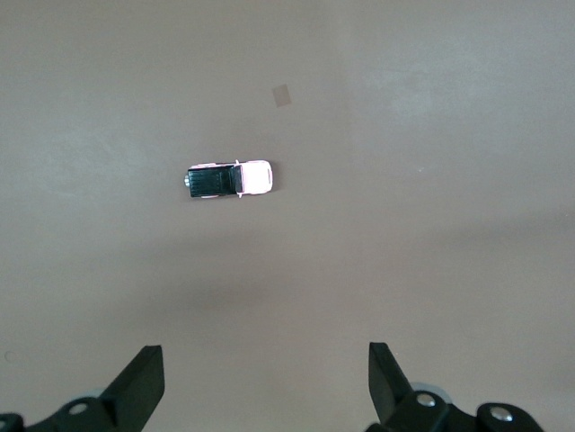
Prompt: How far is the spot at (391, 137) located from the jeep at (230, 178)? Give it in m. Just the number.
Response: 0.255

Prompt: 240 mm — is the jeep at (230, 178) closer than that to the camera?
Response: No

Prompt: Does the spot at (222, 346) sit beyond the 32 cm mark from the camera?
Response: Yes

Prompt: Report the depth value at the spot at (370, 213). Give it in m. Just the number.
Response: 0.560

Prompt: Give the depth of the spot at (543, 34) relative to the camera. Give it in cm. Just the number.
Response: 49.9

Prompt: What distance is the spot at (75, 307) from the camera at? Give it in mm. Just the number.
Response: 613

